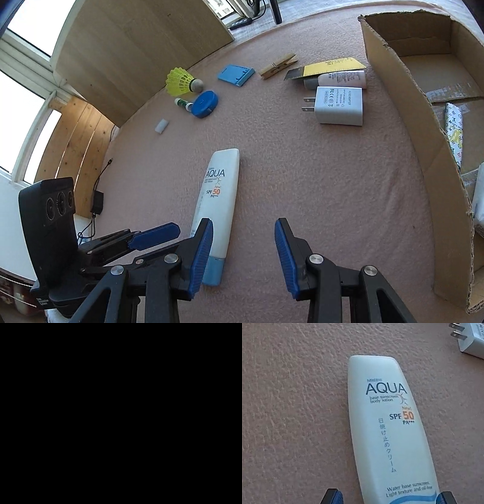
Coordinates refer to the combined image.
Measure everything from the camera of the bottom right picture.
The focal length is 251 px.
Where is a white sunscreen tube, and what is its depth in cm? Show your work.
Location: (388, 453)
Edges: (356, 471), (431, 454)
Span in pixels = √((431 - 356)² + (471 - 454)²) = 77 px
Actual span ≈ 4.5 cm
Distance = focal length · actual span / span in pixels = 251 · 4.5 / 77 = 14.7 cm
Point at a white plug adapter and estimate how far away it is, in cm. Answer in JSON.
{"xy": [482, 339], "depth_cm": 22.2}
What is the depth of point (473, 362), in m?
0.238
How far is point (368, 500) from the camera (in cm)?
13.4
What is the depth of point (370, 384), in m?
0.155
